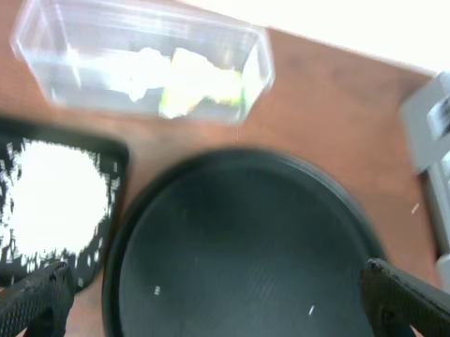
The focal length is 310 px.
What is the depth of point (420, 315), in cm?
7.0
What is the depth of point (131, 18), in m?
0.444
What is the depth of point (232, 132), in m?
0.477
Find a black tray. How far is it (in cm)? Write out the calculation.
Location: (246, 244)
Edges: (113, 242), (378, 242)
Apparent size = 378 - 113 = 265 px
True size ≈ 35.3 cm
Depth = focal length × true size / apparent size = 310 × 35.3 / 265 = 41.3 cm
